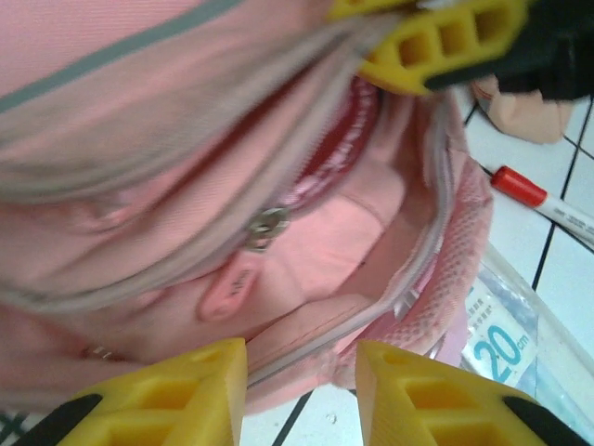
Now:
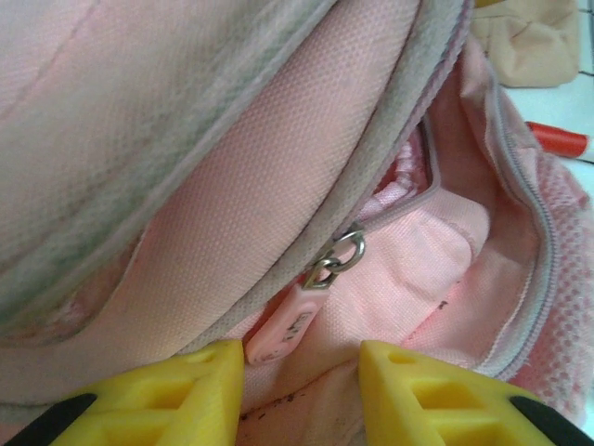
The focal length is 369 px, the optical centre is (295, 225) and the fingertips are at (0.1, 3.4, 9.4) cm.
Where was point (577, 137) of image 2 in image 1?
[539, 190]
